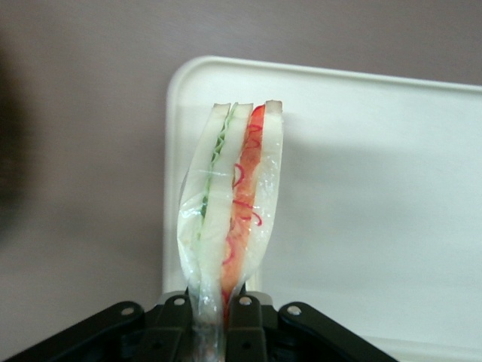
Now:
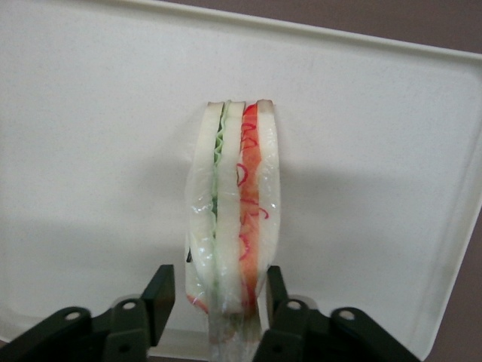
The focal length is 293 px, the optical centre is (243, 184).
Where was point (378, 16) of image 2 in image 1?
out of view
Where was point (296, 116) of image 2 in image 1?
[445, 158]
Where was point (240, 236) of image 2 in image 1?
moved
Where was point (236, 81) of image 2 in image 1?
[396, 130]
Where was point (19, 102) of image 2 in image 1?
hidden
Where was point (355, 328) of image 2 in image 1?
on the gripper
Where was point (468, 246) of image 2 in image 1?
out of view
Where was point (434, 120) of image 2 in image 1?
out of view
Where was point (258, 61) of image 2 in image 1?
[417, 113]
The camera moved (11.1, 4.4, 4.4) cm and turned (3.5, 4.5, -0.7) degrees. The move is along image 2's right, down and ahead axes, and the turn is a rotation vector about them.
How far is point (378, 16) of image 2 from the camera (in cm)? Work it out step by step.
Match in image 1: out of view, so can't triangulate
Estimated depth ≈ 19.9 cm
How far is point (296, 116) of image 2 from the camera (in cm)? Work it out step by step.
Match in image 1: (445, 158)
Lens distortion: small
With the camera's turn undone = (445, 158) rotated by (-3.5, -4.5, 0.7) degrees = (412, 179)
Parallax in x = 412 − 296 = 116 px
Pixels from centre = 412 − 243 = 169 px
Depth = (focal length × move right − pixels from centre × move ahead) ÷ parallax = (293 × 11.1 − 169 × 4.4) ÷ 116 = (3252.3 − 743.6) ÷ 116 = 2508.7 ÷ 116 = 21.6 cm
